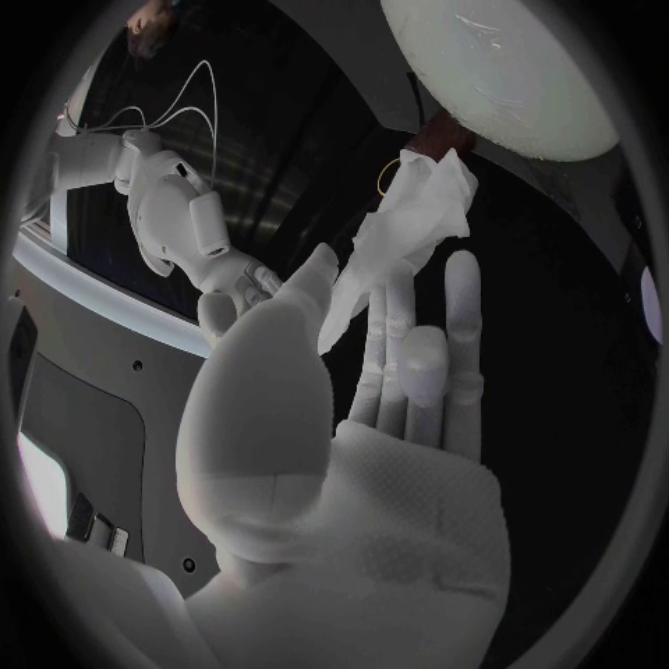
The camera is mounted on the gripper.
**Question:** Give me the depth of the surface at (165,350). Roughly is fine. Reply in plain English.
**Answer:** The scene depth at the surface at (165,350) is 98 cm.

**Question:** How far does the camera sit from the surface at (180,311)? Roughly is fine. Reply in plain English.
**Answer:** Relative to the camera, the surface at (180,311) sits at a depth of 115 cm.

**Question:** Order the surface at (195,333) and the surface at (176,411) by distance to the camera: which is closest? Reply in plain English.
**Answer:** Comparing how far the surface at (195,333) and the surface at (176,411) are from the camera, the nearer is the surface at (176,411).

**Question:** Determine whether the surface at (180,310) is located at a distance greater than 200 cm from the camera. Answer yes or no.
**Answer:** no

**Question:** Estimate, in the real 3D scene, the distance from the surface at (165,350) to the surface at (180,310). Roughly is fine. Reply in plain English.
**Answer:** A straight line from the surface at (165,350) to the surface at (180,310) would be 29 cm long.

